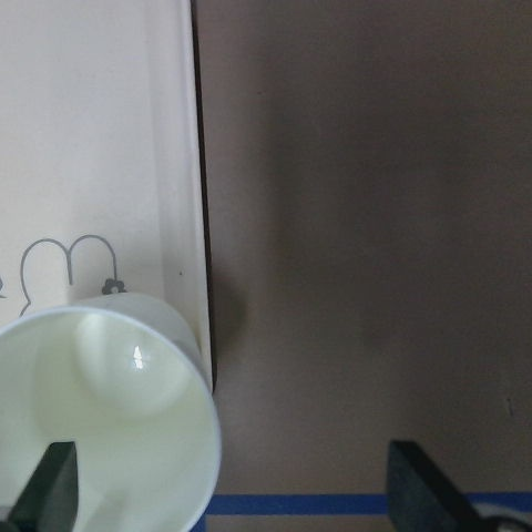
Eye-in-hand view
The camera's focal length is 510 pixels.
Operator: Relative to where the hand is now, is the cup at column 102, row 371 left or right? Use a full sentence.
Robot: The lateral correction needed for the cup at column 102, row 371 is to the left.
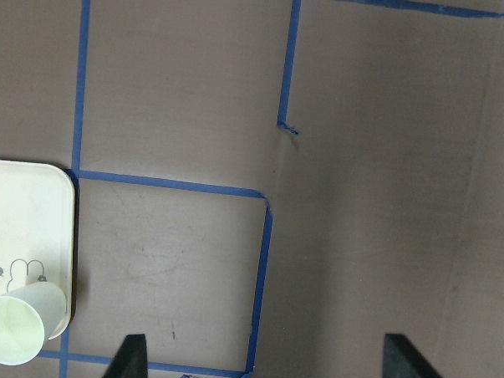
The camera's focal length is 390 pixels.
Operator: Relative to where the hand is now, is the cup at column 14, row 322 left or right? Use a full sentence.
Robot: The lateral correction needed for the cup at column 14, row 322 is to the left.
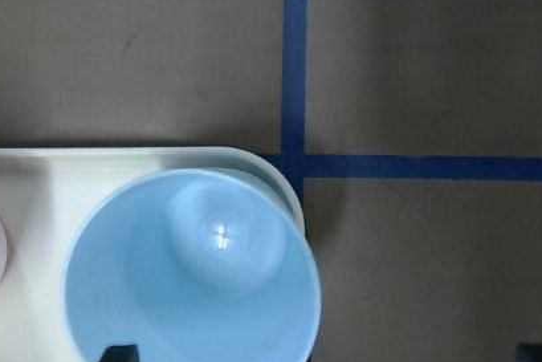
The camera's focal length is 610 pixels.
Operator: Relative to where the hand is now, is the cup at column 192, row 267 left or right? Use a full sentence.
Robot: The lateral correction needed for the cup at column 192, row 267 is to the left.
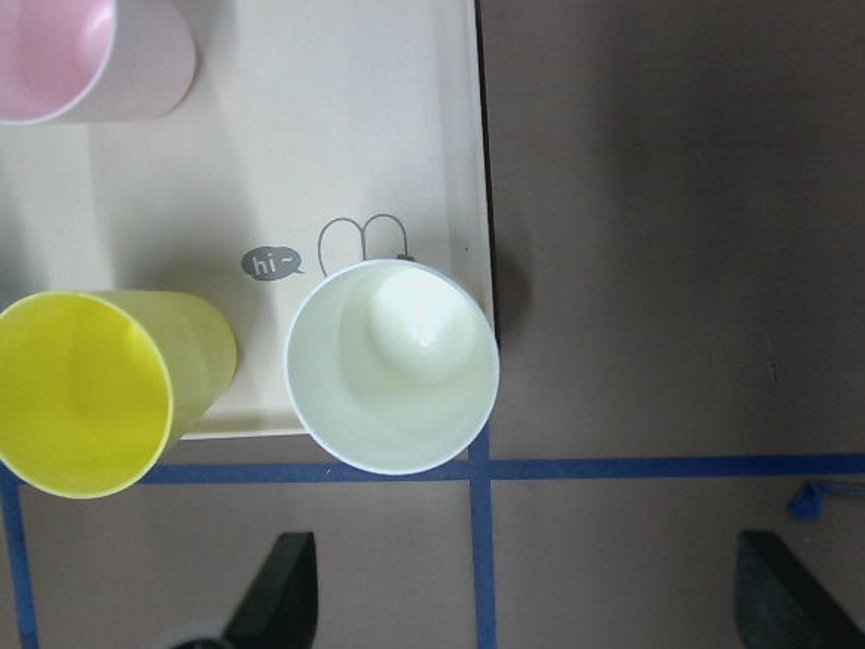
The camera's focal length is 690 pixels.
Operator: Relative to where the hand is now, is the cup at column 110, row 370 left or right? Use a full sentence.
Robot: The lateral correction needed for the cup at column 110, row 370 is to the left.
